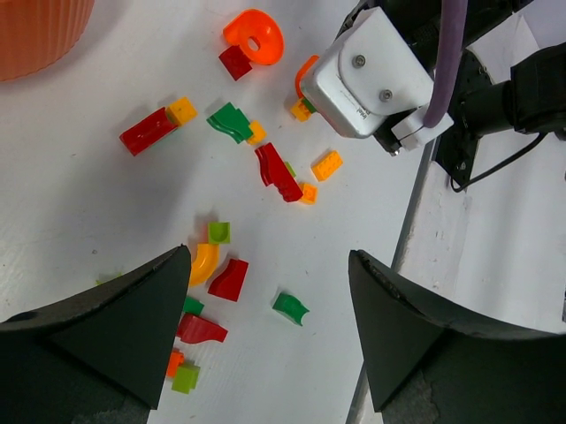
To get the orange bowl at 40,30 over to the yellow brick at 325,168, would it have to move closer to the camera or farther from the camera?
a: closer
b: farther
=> b
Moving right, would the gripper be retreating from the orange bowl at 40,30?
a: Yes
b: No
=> a
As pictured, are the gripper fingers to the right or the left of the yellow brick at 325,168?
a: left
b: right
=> a
